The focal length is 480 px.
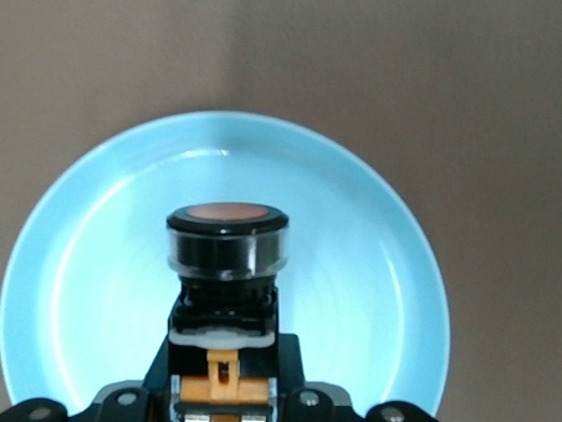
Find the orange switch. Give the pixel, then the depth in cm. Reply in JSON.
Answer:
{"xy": [226, 243], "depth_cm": 12.0}

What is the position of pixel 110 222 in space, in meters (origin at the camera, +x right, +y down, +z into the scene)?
(-0.073, 0.005, 0.203)

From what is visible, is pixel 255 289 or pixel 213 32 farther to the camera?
pixel 213 32

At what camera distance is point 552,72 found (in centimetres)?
20.8

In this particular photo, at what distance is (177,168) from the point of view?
200 mm

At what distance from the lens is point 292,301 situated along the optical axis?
0.687ft

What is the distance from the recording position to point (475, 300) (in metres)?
0.218

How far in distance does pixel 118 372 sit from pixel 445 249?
0.505 ft

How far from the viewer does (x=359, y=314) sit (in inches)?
8.29

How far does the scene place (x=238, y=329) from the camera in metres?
0.123

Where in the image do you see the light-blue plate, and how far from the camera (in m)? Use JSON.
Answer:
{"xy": [82, 279], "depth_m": 0.206}

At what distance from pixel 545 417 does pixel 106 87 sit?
24.5cm

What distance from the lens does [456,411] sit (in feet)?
0.732

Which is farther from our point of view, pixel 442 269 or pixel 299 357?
pixel 442 269

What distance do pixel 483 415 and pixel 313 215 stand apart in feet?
0.394

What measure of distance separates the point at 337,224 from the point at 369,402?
8.0 cm

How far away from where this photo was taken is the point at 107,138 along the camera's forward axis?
8.22 inches

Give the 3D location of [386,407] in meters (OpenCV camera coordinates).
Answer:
(0.024, 0.046, 0.115)

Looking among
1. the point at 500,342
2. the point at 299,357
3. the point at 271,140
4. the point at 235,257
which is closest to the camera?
the point at 235,257
